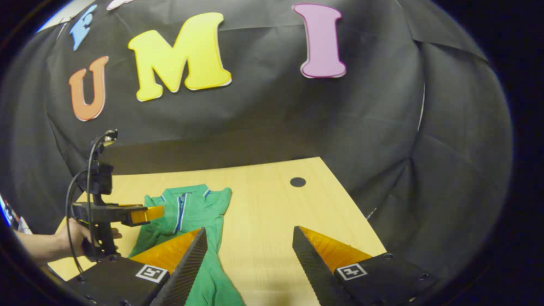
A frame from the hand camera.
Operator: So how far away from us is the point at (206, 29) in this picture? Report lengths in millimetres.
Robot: approx. 383 mm
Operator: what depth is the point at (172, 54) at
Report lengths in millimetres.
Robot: approx. 403 mm
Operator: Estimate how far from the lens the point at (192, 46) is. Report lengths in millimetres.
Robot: approx. 403 mm
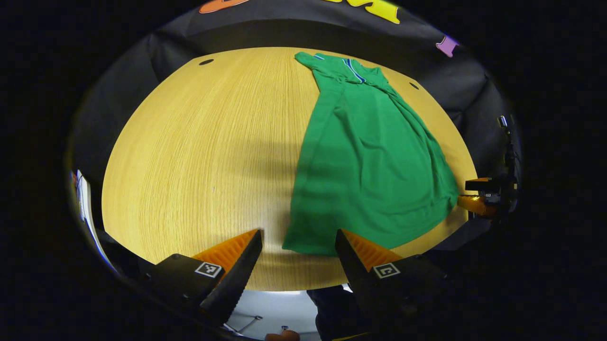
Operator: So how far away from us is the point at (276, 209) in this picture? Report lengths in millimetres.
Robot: approx. 165 mm
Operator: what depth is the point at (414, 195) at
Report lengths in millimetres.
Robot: approx. 185 mm
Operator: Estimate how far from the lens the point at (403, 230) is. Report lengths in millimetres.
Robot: approx. 163 mm
